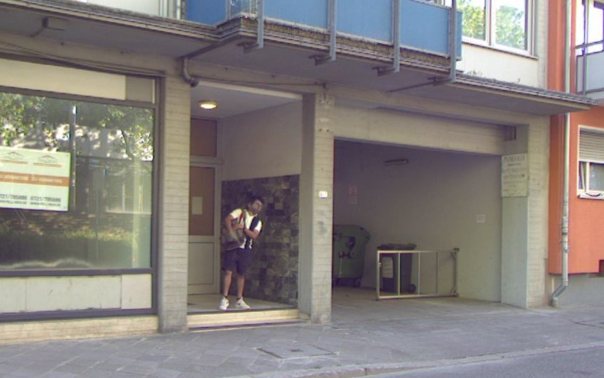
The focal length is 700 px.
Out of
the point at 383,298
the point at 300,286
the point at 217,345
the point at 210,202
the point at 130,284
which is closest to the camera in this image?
the point at 217,345

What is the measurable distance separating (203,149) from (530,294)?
6.80 m

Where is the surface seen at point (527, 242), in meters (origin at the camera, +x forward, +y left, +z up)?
(14.15, -4.19, -1.01)

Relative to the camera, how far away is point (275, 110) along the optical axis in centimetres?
1140

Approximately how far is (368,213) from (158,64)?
30.2 feet

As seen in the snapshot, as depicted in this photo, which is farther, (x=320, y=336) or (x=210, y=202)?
(x=210, y=202)

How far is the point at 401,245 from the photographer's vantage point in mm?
15968

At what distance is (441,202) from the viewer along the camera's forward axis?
15.8 m

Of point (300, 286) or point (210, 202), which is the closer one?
point (300, 286)

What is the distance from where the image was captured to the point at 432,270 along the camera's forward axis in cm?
1578

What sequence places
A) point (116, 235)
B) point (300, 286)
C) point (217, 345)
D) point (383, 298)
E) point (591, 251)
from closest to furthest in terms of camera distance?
point (217, 345) < point (116, 235) < point (300, 286) < point (383, 298) < point (591, 251)

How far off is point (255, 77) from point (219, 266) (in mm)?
2685

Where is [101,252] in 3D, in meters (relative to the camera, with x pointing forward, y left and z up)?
(10.23, 3.03, -0.92)

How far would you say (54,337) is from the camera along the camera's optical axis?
8.07m

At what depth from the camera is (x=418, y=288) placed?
16.0 meters

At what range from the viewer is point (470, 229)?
49.9ft

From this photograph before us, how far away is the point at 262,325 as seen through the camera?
9865 mm

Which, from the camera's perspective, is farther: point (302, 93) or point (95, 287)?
point (302, 93)

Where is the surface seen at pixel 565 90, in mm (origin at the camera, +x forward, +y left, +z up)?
(13395, -4545, 1641)

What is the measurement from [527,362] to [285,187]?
4178 mm

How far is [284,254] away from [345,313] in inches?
52.1

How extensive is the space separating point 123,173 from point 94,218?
1187 mm

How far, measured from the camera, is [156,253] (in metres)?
9.04
